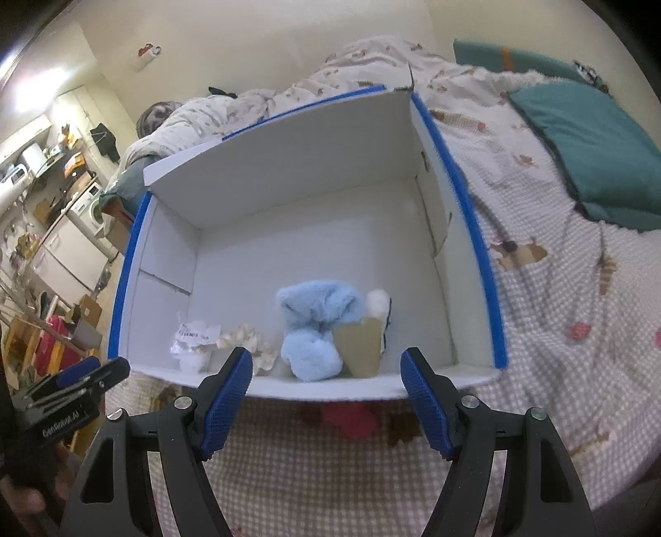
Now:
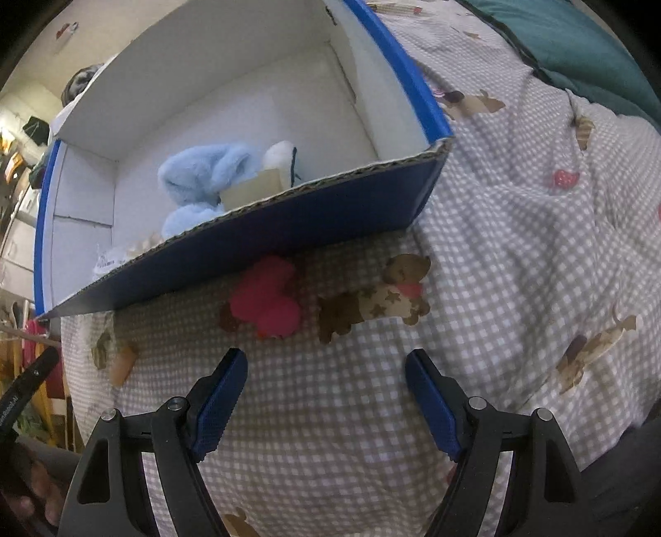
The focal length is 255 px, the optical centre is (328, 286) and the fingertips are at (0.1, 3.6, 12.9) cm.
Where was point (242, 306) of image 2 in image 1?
[334, 418]
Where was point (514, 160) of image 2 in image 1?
[546, 310]
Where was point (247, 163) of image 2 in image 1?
[353, 304]
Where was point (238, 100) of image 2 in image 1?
[336, 220]
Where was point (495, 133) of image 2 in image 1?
[536, 284]
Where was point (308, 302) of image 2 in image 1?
[381, 416]
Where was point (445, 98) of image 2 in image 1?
[502, 246]
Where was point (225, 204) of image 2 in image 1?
[334, 340]
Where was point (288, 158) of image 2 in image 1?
[386, 310]
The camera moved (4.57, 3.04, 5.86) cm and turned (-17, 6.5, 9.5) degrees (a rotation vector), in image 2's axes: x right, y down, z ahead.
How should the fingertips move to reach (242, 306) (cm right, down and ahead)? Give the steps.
Same point in image 1: (334, 418)
Lens distortion: too large to triangulate
Depth ~ 14.3 cm
Right of the camera ~ -5.0 cm
Down from the camera ~ 1.2 cm
Offset = (right, down, depth) - fingertips = (-5.0, 1.2, 14.3) - (0.1, 3.6, 12.9) = (-5.1, -2.4, 1.4) cm
Between the fingers? no
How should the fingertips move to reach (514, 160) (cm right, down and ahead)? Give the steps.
Same point in image 1: (546, 310)
Lens distortion: too large to triangulate
Depth ~ 14.2 cm
Right of the camera ~ 14.6 cm
Down from the camera ~ -9.9 cm
Offset = (right, down, depth) - fingertips = (14.6, -9.9, 14.2) - (0.1, 3.6, 12.9) = (14.5, -13.5, 1.3) cm
Between the fingers? no
